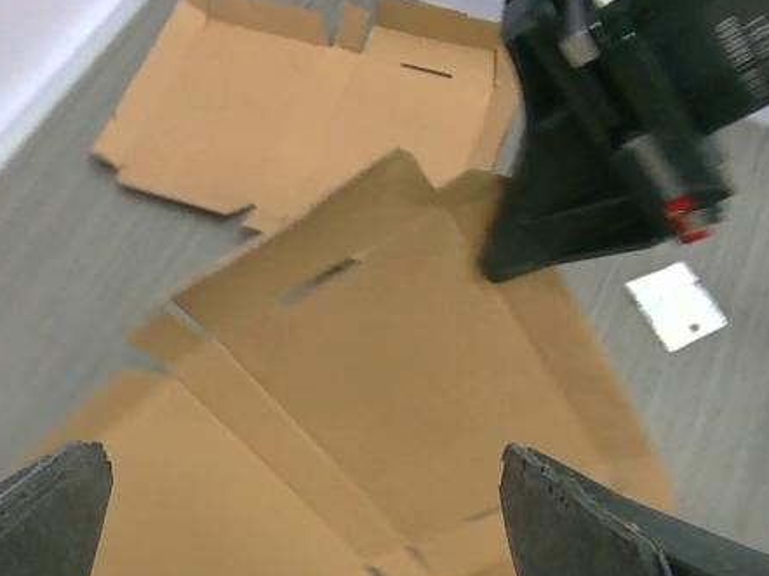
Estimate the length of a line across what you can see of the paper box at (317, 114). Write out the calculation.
True span ~ 35.0 cm
Edges: (121, 104), (507, 125)
Span in the image = sqrt((507 - 121)**2 + (125 - 104)**2) = 387 px
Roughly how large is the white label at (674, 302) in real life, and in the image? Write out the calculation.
True span ~ 6.0 cm
Edges: (656, 274), (699, 338)
Span in the image = sqrt((699 - 656)**2 + (338 - 274)**2) = 77 px
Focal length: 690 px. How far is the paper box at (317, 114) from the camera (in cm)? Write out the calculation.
Distance from the camera = focal length * true span / span in the image = 690 * 35.0 / 387 = 62.4 cm
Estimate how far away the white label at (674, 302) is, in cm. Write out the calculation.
Distance from the camera = focal length * true span / span in the image = 690 * 6.0 / 77 = 53.8 cm
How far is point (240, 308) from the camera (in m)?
0.315
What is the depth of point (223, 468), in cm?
36.7
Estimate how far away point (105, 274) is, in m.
0.565
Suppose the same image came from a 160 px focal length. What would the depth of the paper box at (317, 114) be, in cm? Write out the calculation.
Distance from the camera = focal length * true span / span in the image = 160 * 35.0 / 387 = 14.5 cm
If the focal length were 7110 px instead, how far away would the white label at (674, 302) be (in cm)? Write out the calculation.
Distance from the camera = focal length * true span / span in the image = 7110 * 6.0 / 77 = 554.0 cm
